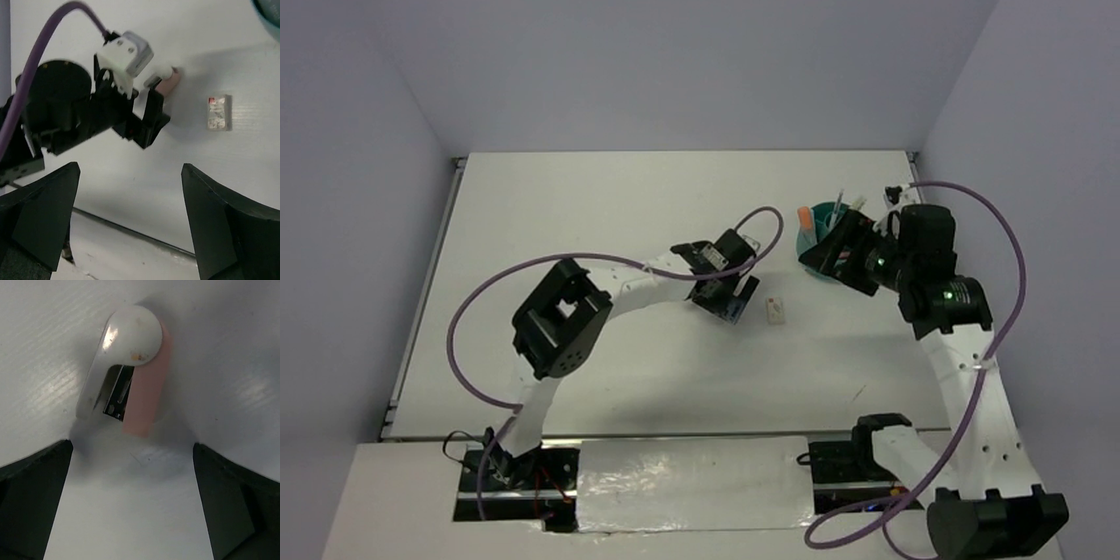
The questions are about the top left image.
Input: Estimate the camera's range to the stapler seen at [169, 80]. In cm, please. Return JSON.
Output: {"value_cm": 38.4}
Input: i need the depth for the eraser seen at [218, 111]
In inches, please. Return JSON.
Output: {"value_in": 13.5}
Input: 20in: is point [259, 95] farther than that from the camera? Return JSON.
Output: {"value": false}
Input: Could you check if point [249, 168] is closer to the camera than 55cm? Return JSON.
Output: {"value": true}
